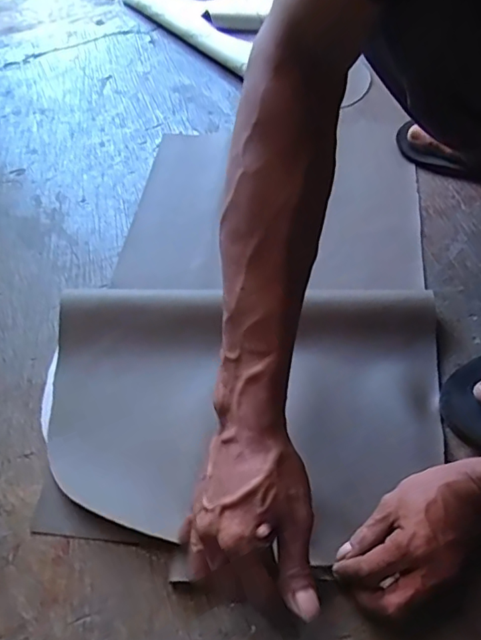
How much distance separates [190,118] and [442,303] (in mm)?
465

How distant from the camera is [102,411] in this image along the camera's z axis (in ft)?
1.767

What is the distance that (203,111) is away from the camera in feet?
2.589

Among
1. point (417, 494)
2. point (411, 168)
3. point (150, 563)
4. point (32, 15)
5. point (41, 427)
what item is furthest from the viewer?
point (32, 15)

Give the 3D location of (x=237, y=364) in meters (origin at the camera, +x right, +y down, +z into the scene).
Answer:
(-0.002, 0.032, 0.364)

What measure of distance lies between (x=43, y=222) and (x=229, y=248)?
422mm

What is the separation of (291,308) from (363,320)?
20.7 centimetres

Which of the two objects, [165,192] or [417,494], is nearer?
[417,494]

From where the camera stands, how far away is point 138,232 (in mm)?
665

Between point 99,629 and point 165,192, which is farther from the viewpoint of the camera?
point 165,192

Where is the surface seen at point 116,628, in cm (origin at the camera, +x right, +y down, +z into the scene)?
(-10.4, 26.0, 43.6)

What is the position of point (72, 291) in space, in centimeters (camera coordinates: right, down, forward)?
(-19.0, -3.2, 59.5)

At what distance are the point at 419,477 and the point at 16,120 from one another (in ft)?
2.469

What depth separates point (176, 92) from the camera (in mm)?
817

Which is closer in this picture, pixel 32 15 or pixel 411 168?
pixel 411 168

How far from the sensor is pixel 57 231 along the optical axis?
67.9 cm

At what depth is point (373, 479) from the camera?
47.9 cm

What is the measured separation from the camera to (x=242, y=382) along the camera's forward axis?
0.361m

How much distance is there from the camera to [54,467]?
51.1 centimetres

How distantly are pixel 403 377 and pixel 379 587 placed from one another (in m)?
0.204

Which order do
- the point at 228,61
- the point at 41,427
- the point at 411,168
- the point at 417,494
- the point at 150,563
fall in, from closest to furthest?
1. the point at 417,494
2. the point at 150,563
3. the point at 41,427
4. the point at 411,168
5. the point at 228,61

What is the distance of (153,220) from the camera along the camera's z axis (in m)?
0.678

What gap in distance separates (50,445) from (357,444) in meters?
0.305
